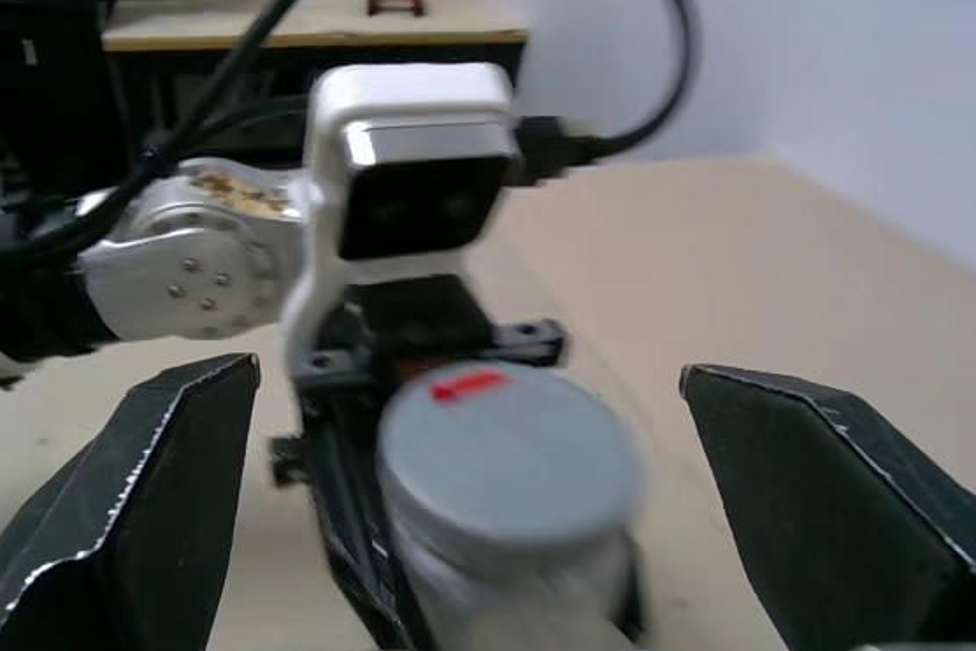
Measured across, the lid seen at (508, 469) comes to 0.043 m.
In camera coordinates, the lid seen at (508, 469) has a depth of 0.115 m.
